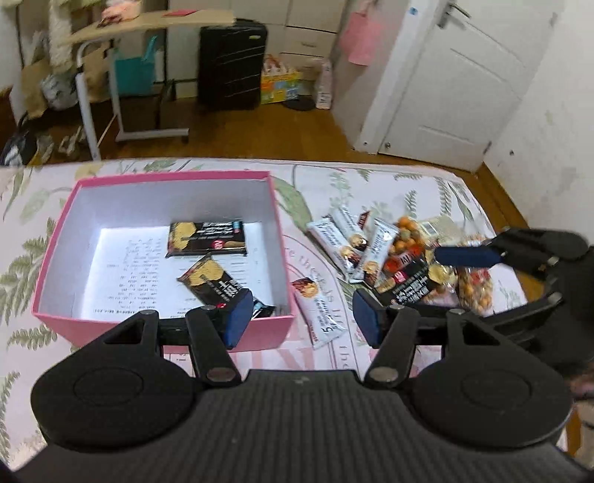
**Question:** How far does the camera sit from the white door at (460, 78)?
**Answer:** roughly 44.3 inches

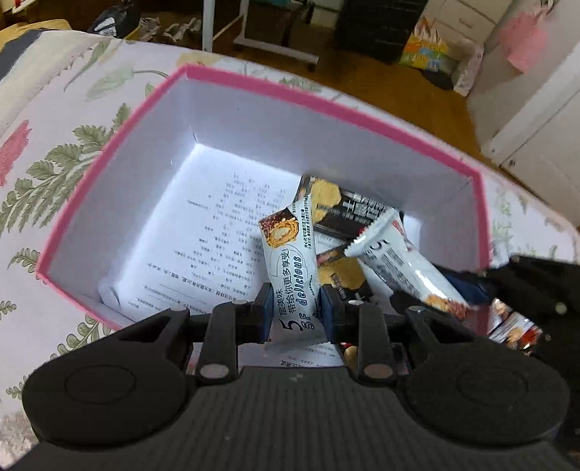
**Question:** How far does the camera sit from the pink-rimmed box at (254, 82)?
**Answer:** roughly 8.0 inches

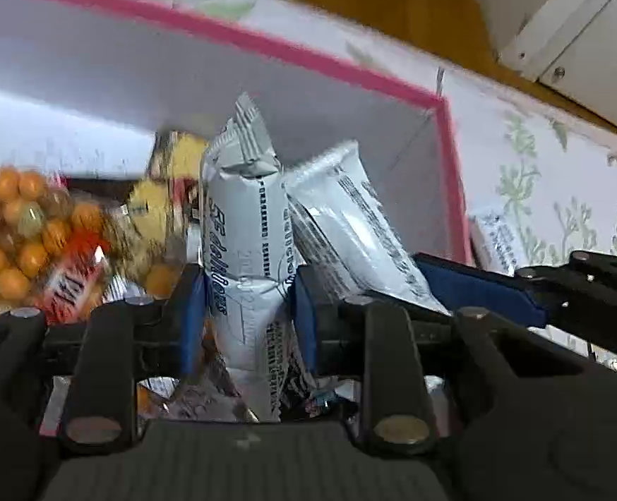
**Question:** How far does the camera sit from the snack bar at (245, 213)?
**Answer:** roughly 4.8 inches

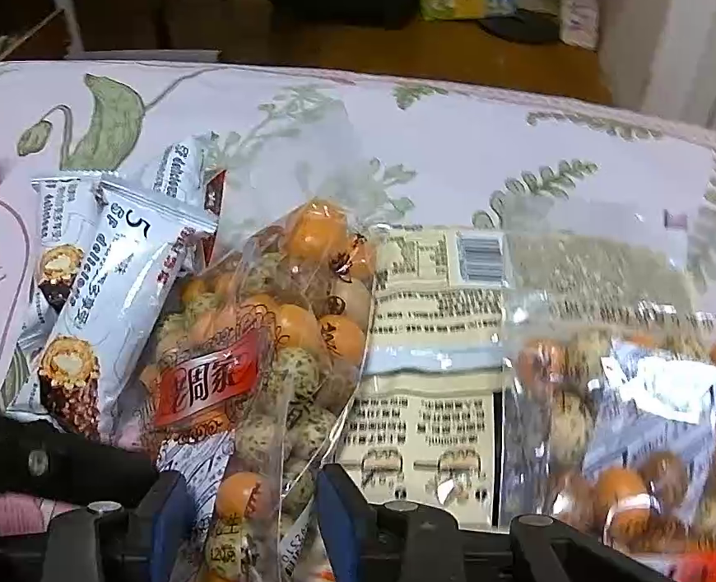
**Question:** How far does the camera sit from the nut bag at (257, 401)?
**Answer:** roughly 5.4 inches

